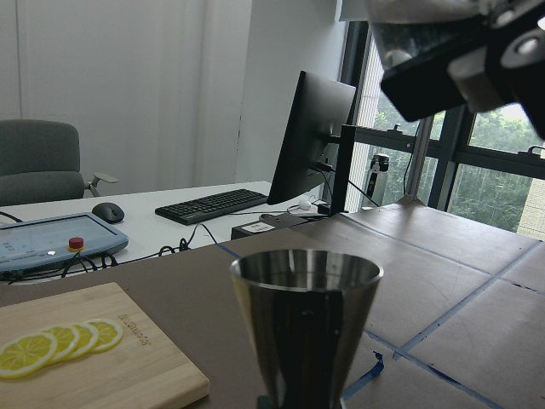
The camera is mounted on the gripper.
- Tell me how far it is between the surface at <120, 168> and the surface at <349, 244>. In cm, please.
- The straight-line distance between the surface at <120, 168> and the surface at <349, 244> is 215.8 cm.
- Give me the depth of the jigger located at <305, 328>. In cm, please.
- The range from the camera to the jigger located at <305, 328> is 11.0 cm.
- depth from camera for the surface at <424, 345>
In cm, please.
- Along the camera's viewing axis, the surface at <424, 345> is 53.2 cm out.
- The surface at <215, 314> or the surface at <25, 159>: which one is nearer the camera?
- Between the surface at <215, 314> and the surface at <25, 159>, the one closer to the camera is the surface at <215, 314>.
